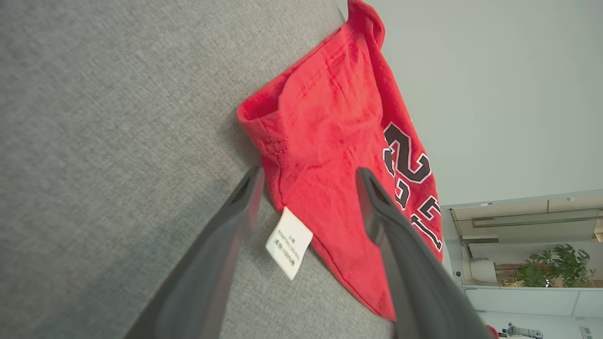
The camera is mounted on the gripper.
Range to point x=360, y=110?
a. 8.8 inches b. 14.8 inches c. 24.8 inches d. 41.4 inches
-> a
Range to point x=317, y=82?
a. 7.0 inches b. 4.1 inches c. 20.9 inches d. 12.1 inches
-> a
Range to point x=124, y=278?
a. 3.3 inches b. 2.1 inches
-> a
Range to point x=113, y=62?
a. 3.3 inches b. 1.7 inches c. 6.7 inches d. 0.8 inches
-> a
